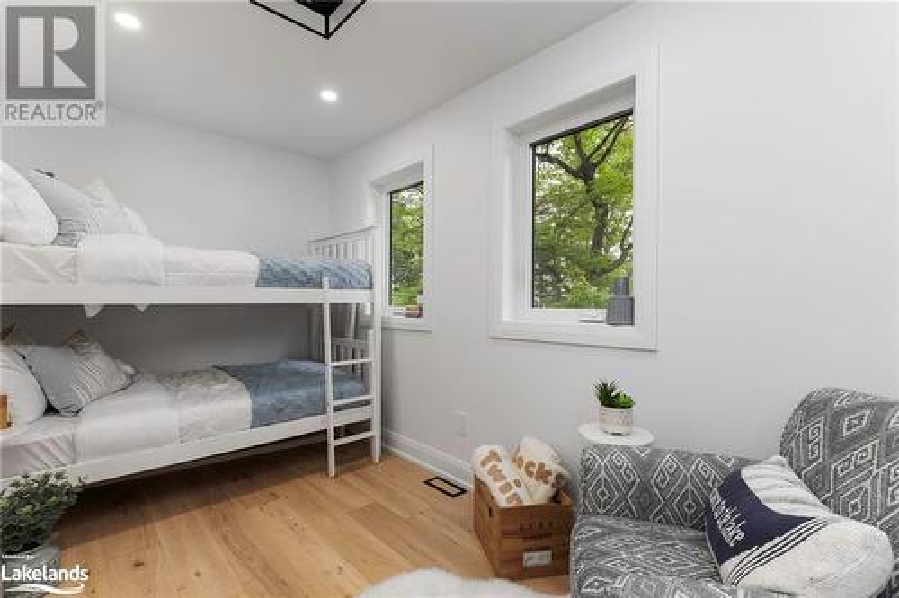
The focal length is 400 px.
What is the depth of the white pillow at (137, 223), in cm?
238.5
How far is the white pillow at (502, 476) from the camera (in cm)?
173.4
